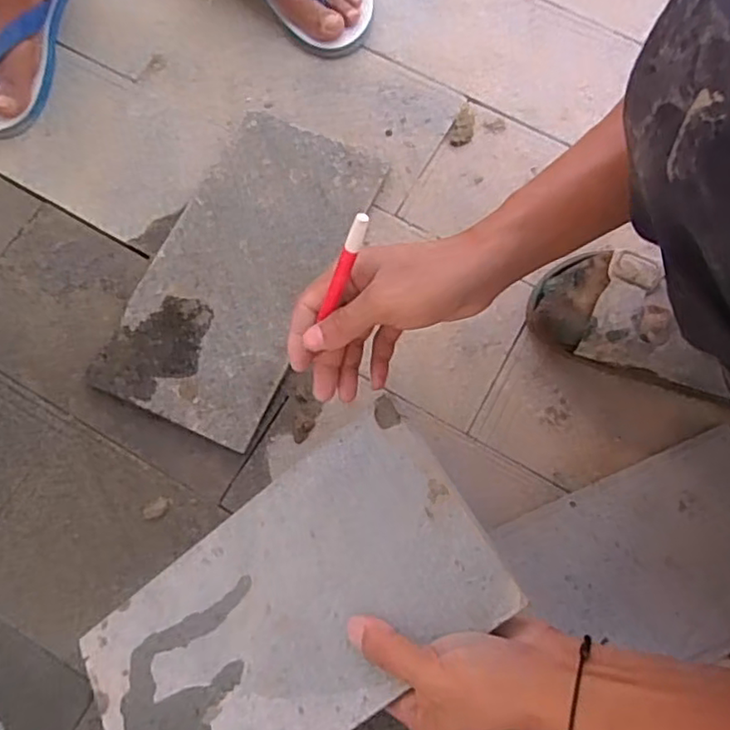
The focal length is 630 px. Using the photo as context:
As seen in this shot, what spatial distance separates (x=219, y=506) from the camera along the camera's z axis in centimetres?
52.6

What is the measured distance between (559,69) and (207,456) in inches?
20.35

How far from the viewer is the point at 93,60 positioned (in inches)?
25.66

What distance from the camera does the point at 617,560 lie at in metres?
0.495

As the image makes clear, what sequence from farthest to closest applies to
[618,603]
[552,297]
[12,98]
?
[12,98], [552,297], [618,603]

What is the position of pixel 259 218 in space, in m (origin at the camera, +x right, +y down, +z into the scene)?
(-0.097, -0.136, 0.584)

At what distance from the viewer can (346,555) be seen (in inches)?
15.94

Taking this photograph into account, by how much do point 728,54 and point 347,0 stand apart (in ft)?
1.832

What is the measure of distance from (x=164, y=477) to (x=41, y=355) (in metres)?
0.159

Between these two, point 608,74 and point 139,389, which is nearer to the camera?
point 139,389

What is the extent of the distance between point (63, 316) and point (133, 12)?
1.103 ft

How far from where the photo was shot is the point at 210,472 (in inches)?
21.03

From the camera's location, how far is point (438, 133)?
2.030 ft

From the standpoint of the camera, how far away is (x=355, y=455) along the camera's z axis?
0.415 m

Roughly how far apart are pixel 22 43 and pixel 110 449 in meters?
0.402

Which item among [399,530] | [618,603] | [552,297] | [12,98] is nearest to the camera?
[399,530]

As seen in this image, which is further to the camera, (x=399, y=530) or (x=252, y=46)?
(x=252, y=46)

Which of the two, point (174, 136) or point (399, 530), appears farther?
point (174, 136)

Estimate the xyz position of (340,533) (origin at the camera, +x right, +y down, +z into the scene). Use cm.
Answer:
(-1.5, 10.7, 41.0)

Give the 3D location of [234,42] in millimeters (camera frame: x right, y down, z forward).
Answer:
(-135, -335, 648)

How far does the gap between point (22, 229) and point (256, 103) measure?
254 mm

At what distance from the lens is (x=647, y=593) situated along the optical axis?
1.600 feet

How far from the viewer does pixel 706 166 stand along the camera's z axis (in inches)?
6.91
